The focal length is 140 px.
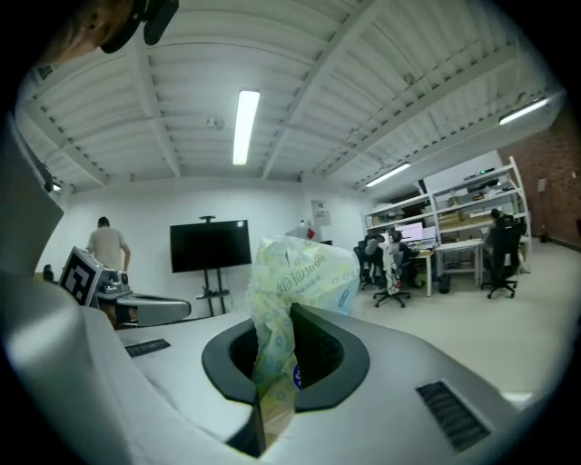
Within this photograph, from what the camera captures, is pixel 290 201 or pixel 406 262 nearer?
pixel 406 262

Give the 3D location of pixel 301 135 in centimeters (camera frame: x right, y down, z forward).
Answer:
(54.3, -288.3, 342.4)

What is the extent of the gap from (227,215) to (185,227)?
1.42 metres

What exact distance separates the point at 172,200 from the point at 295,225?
14.064 ft

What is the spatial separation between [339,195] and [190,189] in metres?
6.20

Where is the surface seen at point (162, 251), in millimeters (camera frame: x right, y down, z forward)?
(-3533, 440, 3254)

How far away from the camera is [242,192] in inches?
179.78

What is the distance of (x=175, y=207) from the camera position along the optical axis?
11.890 ft

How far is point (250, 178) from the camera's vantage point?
4.77 m

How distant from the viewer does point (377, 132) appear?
3.07 m

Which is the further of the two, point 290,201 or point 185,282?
point 290,201

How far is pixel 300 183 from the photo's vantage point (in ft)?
18.33

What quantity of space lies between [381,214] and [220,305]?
826.3cm

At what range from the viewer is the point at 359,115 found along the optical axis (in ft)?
8.65

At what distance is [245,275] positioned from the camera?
3999 millimetres

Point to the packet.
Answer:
[293,281]

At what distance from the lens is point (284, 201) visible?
16.798ft
